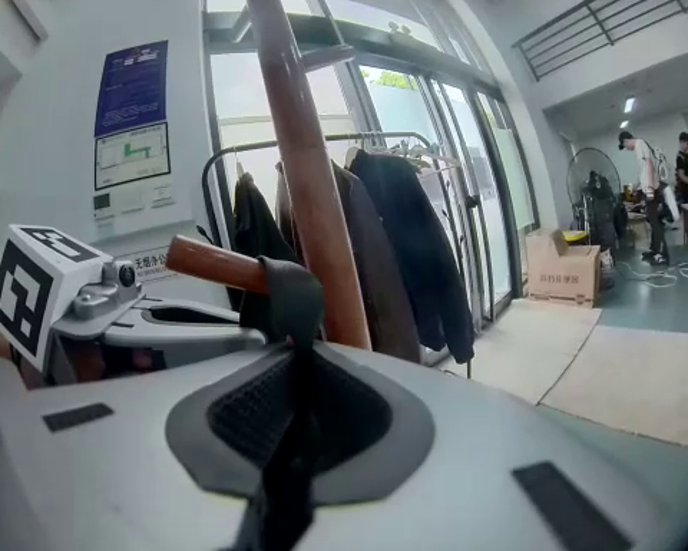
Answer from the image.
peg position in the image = (208, 263)
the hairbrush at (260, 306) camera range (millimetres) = Not in this picture.
